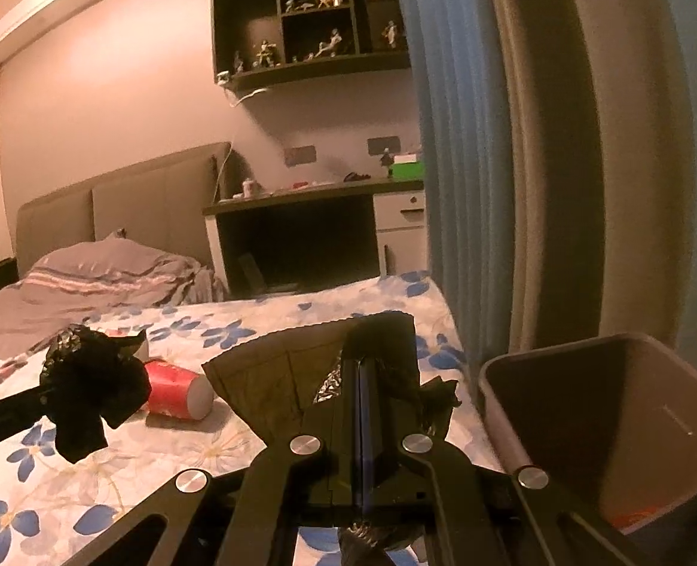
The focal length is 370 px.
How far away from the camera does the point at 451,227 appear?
3.431 ft

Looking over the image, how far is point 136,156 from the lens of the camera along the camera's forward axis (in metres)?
1.94

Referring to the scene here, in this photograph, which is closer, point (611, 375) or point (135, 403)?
point (135, 403)

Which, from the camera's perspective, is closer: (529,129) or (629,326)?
(629,326)

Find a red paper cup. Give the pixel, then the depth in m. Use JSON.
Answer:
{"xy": [177, 397], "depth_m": 0.350}

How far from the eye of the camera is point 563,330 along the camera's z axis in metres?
0.45

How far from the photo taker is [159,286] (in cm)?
144.1

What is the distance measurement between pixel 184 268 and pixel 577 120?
5.353 ft

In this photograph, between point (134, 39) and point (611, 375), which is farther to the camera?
point (134, 39)

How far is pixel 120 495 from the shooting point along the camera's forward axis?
0.25 meters

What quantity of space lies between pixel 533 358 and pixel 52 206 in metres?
2.73

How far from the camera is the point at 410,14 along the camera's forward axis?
1.10m

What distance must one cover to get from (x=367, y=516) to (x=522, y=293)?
54.4 centimetres

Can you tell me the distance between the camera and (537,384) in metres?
0.35

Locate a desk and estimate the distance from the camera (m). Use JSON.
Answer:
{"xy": [312, 225], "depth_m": 1.746}

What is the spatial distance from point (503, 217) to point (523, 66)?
0.27 metres

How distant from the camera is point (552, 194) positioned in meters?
0.40

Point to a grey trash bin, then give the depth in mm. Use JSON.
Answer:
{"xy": [617, 429], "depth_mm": 361}

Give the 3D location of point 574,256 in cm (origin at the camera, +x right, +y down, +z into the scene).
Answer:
(28.9, -3.4, 40.9)

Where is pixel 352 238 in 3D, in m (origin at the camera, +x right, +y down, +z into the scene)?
(0.020, -0.199, 1.657)
